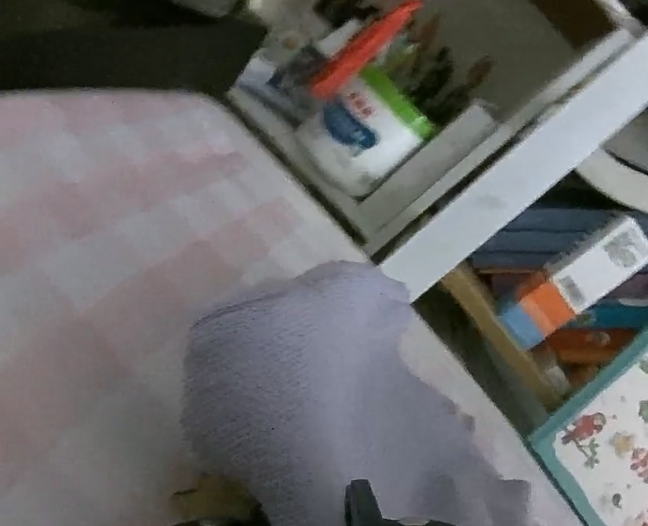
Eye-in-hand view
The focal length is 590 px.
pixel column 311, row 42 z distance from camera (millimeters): 576
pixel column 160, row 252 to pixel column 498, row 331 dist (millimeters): 321
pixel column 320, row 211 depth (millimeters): 448
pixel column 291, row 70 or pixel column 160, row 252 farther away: pixel column 291, row 70
